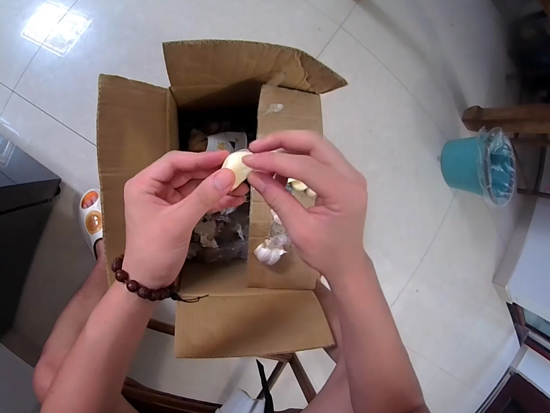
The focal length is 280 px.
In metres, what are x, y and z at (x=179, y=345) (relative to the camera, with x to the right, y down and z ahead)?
(-0.139, 0.212, 0.367)

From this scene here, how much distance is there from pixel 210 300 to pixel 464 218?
115.7cm

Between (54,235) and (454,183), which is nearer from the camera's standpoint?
(54,235)

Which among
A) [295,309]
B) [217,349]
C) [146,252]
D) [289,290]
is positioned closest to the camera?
[146,252]

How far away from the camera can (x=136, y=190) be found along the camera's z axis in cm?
21.3

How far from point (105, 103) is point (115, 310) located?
271 mm

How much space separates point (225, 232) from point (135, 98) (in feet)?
1.35

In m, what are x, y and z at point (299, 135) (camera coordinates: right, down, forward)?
(0.020, -0.056, 0.217)

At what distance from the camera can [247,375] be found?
862mm

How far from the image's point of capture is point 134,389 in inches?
14.43

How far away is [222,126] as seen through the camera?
0.60 meters

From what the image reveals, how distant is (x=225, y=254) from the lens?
2.041ft

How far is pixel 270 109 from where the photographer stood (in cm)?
43.1

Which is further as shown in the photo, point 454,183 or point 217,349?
point 454,183

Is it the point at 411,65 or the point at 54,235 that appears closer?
the point at 54,235

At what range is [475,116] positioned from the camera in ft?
3.02

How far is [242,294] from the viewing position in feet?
1.64

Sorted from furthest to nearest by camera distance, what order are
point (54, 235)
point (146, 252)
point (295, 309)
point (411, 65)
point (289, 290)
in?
point (411, 65) > point (54, 235) > point (289, 290) > point (295, 309) > point (146, 252)

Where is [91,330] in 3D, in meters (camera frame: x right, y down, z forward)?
(-0.162, 0.112, 0.193)

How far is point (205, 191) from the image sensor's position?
0.696 feet

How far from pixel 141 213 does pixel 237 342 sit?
28.3cm

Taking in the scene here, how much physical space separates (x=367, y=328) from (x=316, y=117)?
366 millimetres

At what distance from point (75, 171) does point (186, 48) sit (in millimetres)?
579
